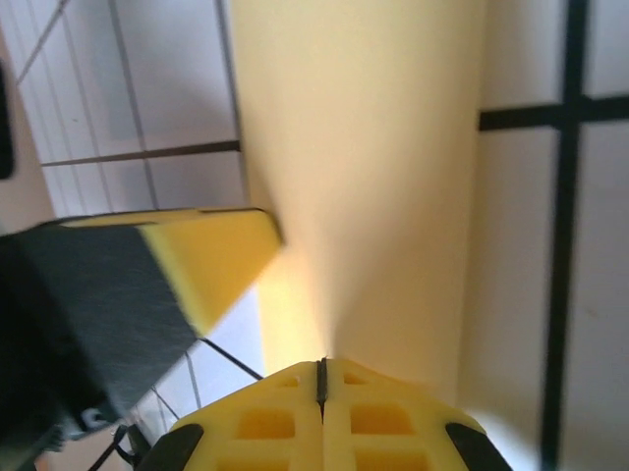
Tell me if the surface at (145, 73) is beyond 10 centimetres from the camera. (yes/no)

Yes

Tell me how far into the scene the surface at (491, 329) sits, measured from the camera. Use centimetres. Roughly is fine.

8 centimetres

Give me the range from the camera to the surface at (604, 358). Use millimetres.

67 millimetres

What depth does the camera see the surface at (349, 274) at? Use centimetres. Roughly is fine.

11 centimetres

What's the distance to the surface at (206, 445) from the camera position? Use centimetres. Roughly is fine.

6 centimetres

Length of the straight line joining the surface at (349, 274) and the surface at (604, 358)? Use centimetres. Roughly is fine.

6 centimetres

